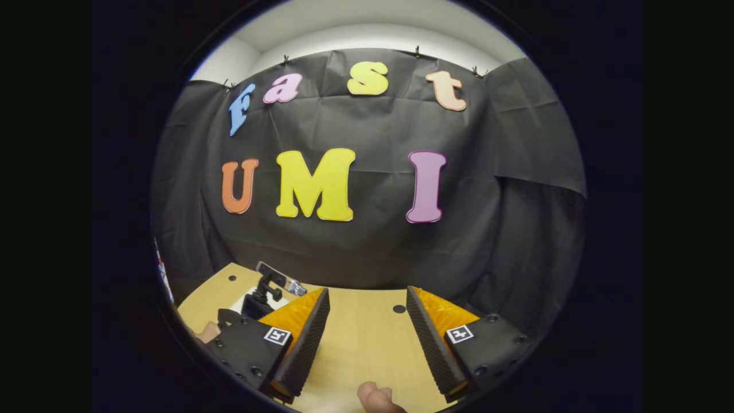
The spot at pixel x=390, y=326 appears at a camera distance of 59.2 centimeters.
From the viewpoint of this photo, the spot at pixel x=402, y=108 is 64.8 centimeters away.
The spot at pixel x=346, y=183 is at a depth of 71.1 centimeters.
